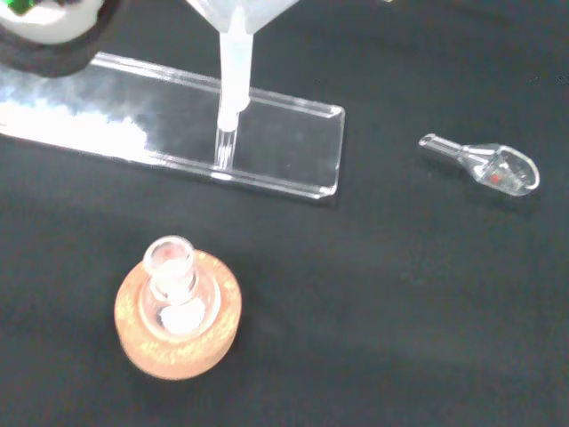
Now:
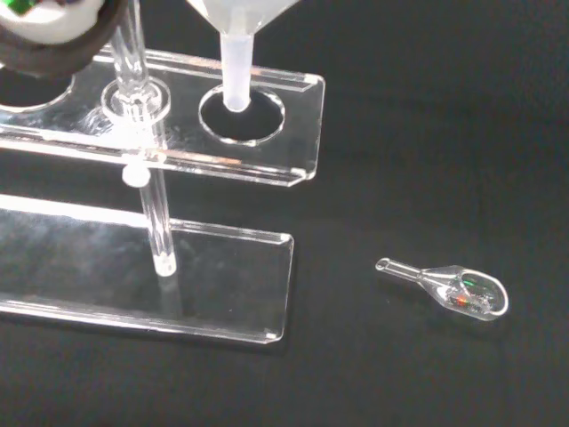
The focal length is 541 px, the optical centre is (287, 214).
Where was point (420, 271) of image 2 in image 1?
[462, 148]
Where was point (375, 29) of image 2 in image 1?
out of view
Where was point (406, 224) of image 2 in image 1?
[447, 111]
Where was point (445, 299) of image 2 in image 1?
[481, 176]
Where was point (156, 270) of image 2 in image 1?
[218, 126]
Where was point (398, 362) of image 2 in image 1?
[437, 223]
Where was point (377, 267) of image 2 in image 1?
[421, 142]
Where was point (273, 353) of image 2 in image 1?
[325, 206]
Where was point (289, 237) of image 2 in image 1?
[340, 110]
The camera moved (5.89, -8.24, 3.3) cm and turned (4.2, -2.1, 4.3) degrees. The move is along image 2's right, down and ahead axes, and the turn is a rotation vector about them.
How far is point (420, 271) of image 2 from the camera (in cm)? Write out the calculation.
In image 1: (462, 148)
Lens distortion: small
Without the rotation = (462, 148) rotated by (-4.2, 2.1, -4.3) degrees = (479, 174)
Parallax in y = 174 - 271 = -97 px
Pixels from centre = 174 - 214 = -40 px
Depth = (focal length * move down - pixels from centre * move ahead) / parallax = (541 * (-8.24) - (-40) * 3.3) / (-97) = (-4457.84 - (-132)) / (-97) = -4325.84 / (-97) = 44.6 cm
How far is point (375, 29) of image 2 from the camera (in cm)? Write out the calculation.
In image 1: out of view, so can't triangulate
Estimated depth: about 57.3 cm
